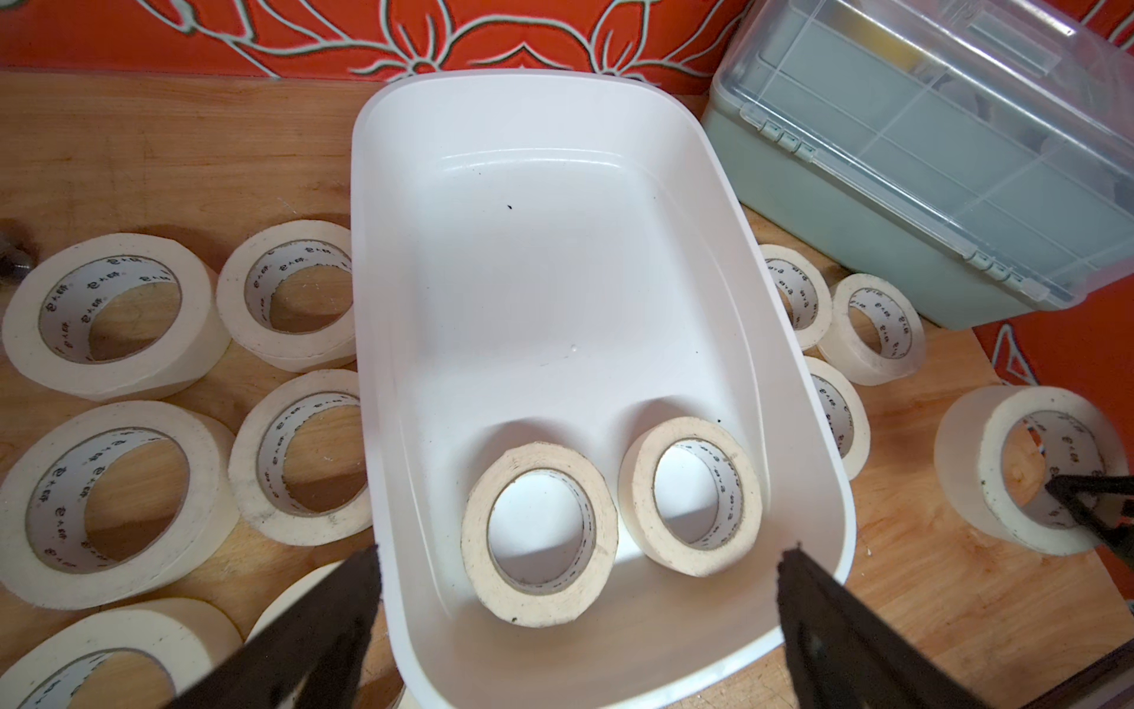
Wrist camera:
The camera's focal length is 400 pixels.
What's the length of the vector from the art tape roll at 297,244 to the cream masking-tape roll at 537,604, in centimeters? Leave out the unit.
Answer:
32.5
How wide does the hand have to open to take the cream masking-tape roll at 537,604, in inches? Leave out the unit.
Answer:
4.5
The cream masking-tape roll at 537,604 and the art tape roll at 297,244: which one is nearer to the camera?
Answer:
cream masking-tape roll
